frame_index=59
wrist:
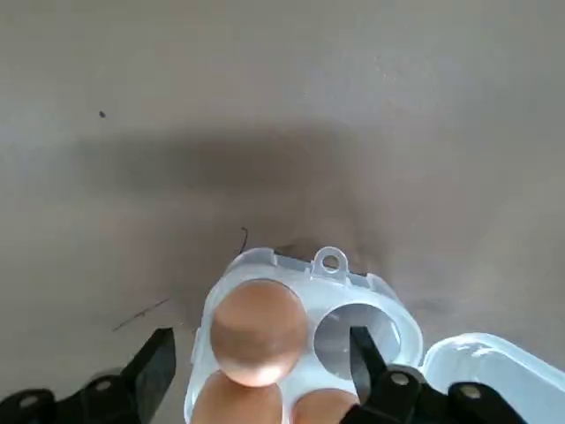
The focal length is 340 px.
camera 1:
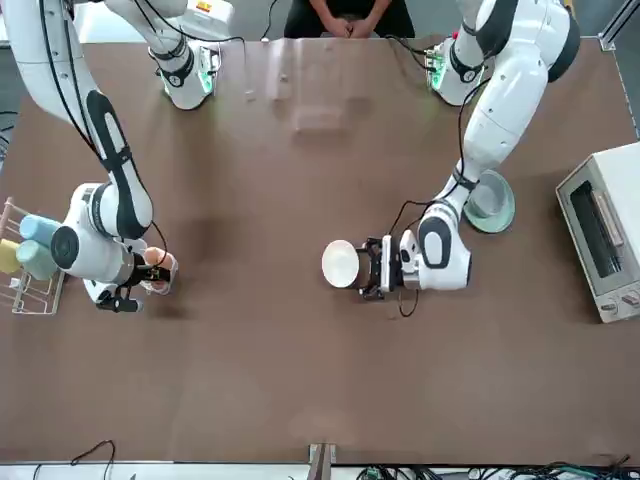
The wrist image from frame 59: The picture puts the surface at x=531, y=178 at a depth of 17cm.
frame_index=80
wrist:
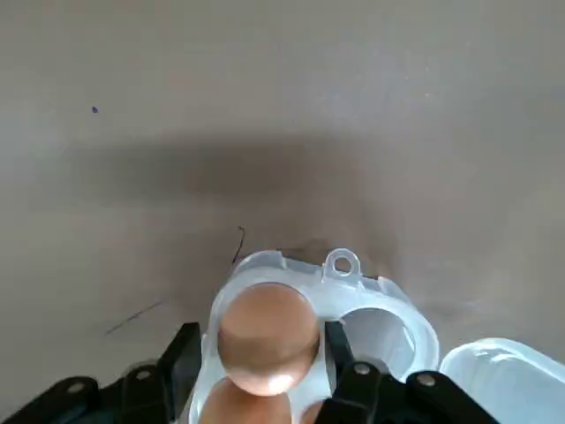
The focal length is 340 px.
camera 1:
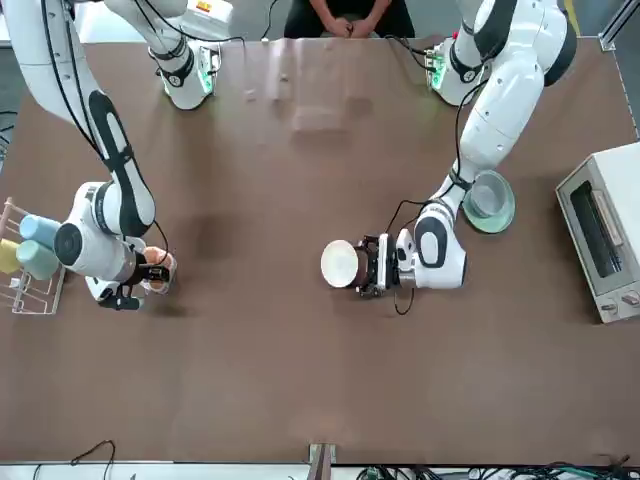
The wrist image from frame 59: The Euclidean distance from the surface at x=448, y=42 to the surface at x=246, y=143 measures 11cm.
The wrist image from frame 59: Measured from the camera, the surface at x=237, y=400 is 15cm away.
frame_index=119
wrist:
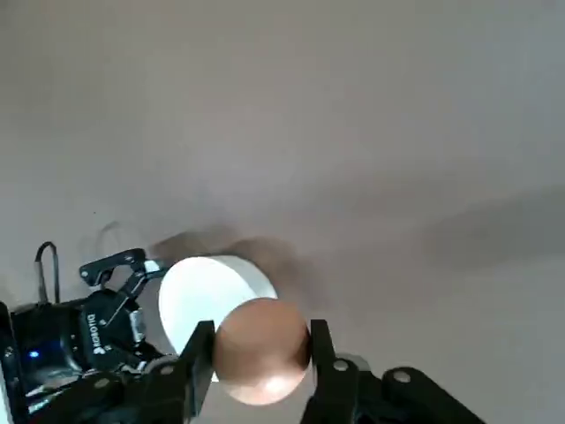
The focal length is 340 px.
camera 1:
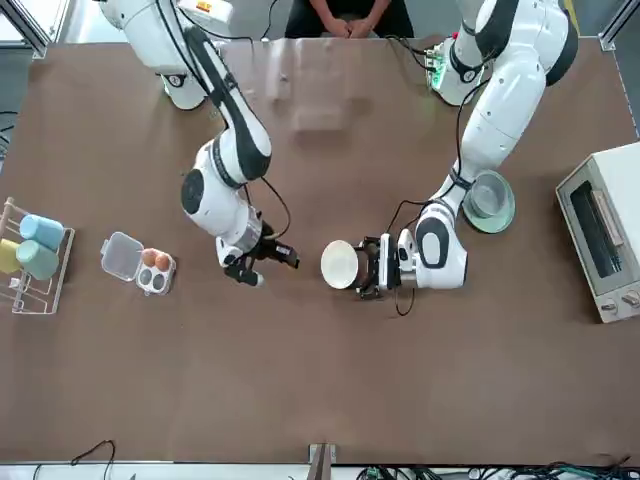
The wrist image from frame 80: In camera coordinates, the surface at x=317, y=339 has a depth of 14cm.
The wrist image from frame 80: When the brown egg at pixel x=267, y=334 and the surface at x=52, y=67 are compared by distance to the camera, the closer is the brown egg at pixel x=267, y=334.
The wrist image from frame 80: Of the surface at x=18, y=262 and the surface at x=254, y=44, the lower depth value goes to the surface at x=254, y=44.
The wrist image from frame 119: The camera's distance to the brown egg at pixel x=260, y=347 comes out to 13cm.
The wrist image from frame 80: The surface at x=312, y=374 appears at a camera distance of 16cm.
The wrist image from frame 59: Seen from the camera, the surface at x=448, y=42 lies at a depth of 16cm.
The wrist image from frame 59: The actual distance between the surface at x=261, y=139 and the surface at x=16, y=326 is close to 18cm.
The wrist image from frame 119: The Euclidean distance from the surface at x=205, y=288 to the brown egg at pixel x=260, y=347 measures 18cm.
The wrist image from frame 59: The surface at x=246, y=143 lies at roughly 17cm from the camera.
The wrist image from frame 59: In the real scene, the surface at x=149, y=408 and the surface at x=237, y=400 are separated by 5cm, point to point.
